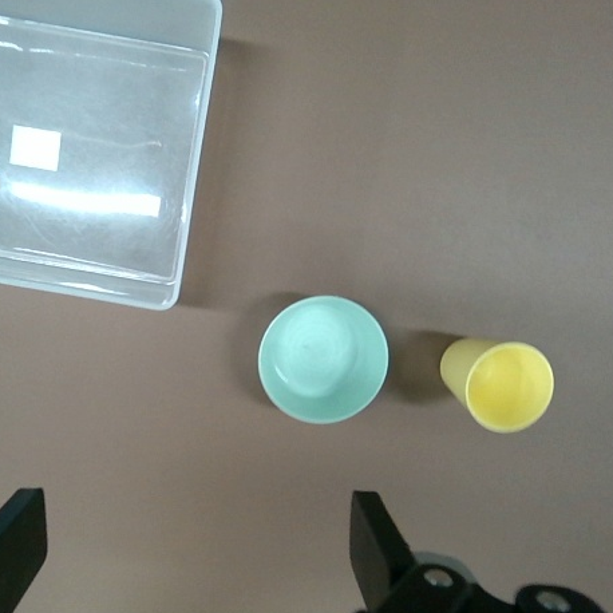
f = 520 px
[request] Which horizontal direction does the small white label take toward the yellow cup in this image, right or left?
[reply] right
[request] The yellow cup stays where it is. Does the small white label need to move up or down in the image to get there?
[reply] down
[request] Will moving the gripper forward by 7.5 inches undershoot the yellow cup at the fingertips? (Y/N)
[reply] Y
